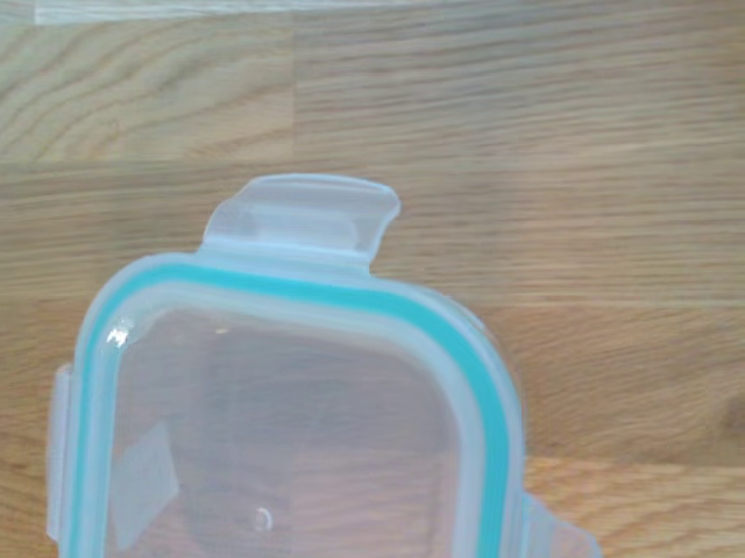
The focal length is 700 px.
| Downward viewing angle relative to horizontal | 79 degrees |
